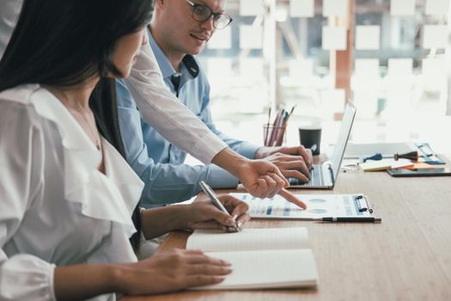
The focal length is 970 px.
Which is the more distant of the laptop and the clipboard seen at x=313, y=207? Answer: The laptop
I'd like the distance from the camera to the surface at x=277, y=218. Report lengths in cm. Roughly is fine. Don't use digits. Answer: One hundred eighty-three centimetres
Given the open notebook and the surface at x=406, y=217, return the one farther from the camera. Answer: The surface at x=406, y=217
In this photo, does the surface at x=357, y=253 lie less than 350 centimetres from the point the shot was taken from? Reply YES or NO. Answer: YES
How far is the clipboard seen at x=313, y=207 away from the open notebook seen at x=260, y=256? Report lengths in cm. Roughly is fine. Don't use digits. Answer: Thirty-seven centimetres
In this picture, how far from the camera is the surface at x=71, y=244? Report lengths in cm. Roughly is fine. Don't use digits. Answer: One hundred fifty-five centimetres
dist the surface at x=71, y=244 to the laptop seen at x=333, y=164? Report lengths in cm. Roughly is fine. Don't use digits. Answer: Ninety centimetres
